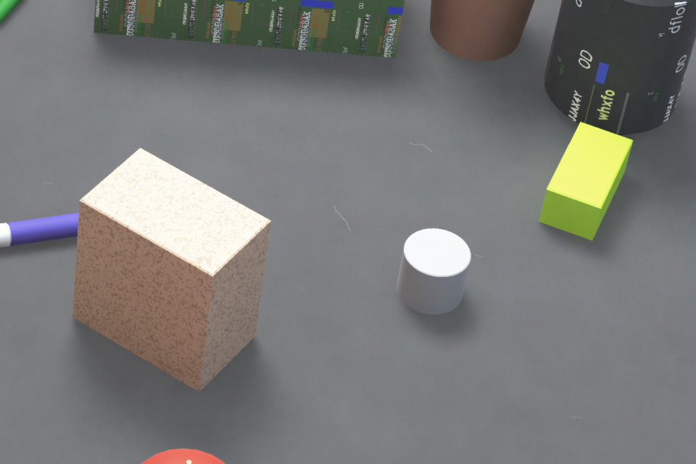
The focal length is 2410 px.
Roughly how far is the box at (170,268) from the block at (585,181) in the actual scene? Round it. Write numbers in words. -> one foot
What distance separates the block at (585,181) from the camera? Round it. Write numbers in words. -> four feet
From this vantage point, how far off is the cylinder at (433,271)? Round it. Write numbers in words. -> four feet
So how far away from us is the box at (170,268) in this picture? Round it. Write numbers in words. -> four feet
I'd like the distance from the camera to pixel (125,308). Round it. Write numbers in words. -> four feet
